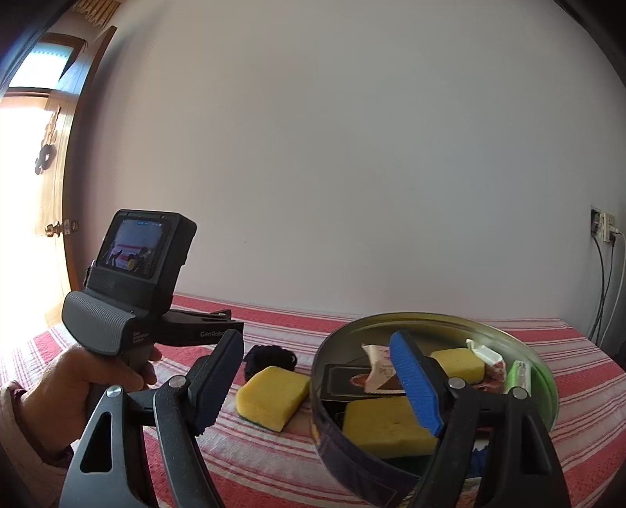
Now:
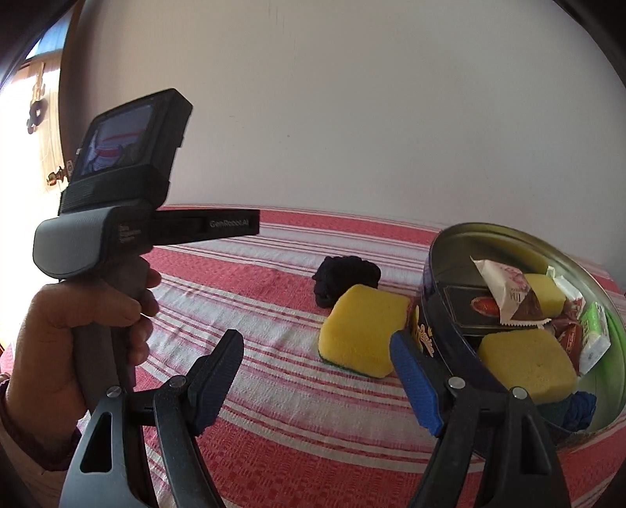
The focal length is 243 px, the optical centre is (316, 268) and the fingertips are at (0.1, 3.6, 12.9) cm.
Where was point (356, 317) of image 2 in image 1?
[264, 388]
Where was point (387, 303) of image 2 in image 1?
[290, 380]
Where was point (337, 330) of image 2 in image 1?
[249, 397]
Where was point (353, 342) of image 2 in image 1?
[260, 405]
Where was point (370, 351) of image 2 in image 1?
[272, 413]
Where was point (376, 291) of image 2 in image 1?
[285, 371]
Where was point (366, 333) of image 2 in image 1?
[270, 400]
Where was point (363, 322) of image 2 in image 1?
[268, 391]
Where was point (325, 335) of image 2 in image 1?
[239, 399]
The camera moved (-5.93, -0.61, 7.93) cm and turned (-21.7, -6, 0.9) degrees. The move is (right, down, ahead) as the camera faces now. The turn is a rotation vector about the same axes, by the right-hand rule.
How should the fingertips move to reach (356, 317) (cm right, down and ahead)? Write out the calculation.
In image 1: (264, 388)
Lens distortion: too large to triangulate
Depth ≈ 18.6 cm
Right of the camera ≈ 3.2 cm
Down from the camera ≈ 3.9 cm
Offset = (right, down, depth) - fingertips = (3.2, 3.9, 18.6) - (0.1, 3.6, 12.9) = (3.1, 0.3, 5.7) cm
Would the fingertips close on that exact spot? no
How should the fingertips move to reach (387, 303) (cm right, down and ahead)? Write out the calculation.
In image 1: (290, 380)
Lens distortion: too large to triangulate
Depth ≈ 19.9 cm
Right of the camera ≈ 6.1 cm
Down from the camera ≈ 3.0 cm
Offset = (right, down, depth) - fingertips = (6.1, 3.0, 19.9) - (0.1, 3.6, 12.9) = (6.0, -0.6, 7.0) cm
Would the fingertips close on that exact spot? no
